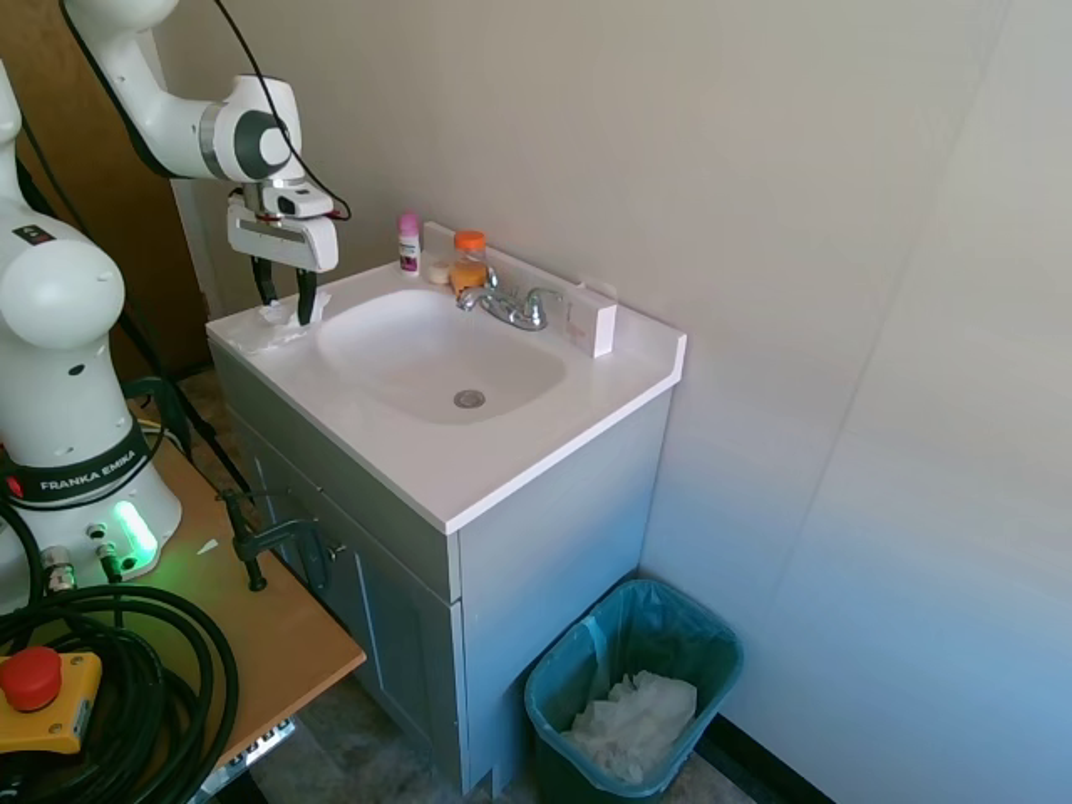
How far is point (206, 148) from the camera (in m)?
0.82
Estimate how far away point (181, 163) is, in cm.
83.7
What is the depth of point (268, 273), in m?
1.05
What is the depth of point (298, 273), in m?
0.99
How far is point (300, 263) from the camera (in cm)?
97.4
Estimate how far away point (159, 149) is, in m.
0.83
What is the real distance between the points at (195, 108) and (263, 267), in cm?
26.5
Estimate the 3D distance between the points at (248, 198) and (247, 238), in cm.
9.0
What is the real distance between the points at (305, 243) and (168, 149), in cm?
20.0
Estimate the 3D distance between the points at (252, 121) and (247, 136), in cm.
2.1
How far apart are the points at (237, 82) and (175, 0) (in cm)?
20.7
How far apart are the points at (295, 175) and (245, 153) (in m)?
0.12
